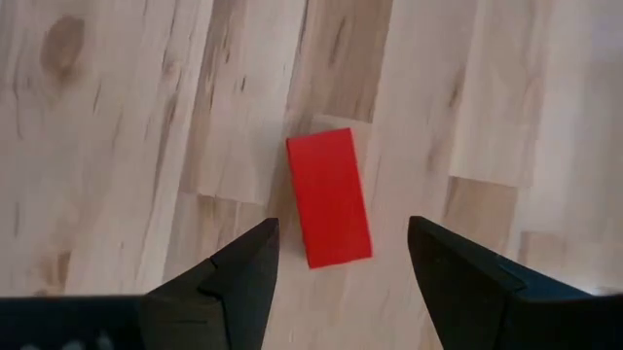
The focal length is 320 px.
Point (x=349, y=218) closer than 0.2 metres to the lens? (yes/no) yes
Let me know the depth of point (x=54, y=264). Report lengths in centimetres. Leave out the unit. 14.5
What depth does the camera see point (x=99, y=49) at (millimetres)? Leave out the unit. 148
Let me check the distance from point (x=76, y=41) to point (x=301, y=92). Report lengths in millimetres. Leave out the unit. 109
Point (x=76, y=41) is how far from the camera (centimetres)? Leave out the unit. 14.8
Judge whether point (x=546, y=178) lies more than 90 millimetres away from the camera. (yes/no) yes
